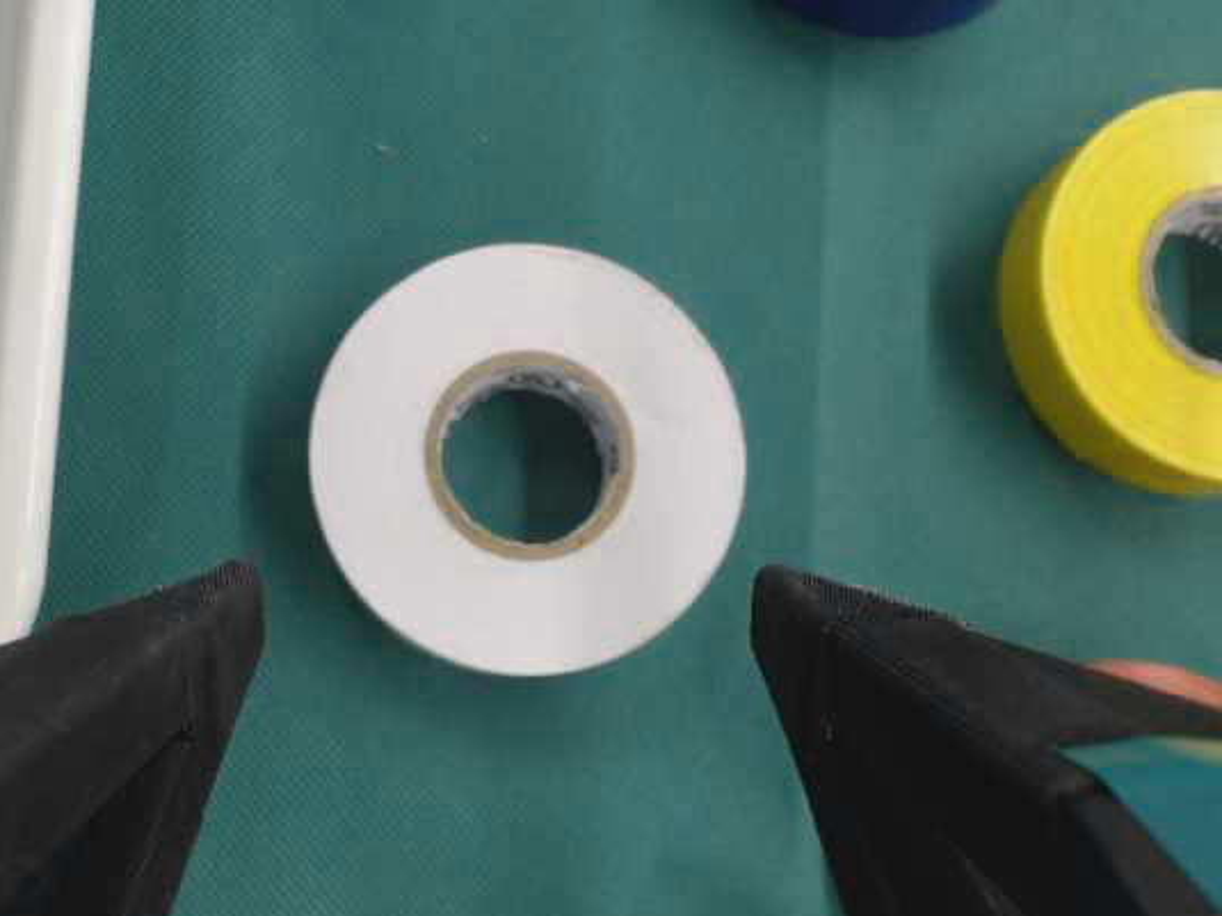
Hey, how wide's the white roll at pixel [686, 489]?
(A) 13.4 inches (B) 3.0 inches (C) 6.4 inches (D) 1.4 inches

(B)

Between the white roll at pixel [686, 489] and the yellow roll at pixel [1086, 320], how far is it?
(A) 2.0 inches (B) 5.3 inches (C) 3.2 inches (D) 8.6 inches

(C)

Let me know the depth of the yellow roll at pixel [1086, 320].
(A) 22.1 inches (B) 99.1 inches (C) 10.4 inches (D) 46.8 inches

(C)

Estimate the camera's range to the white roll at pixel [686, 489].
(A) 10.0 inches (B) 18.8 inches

(A)

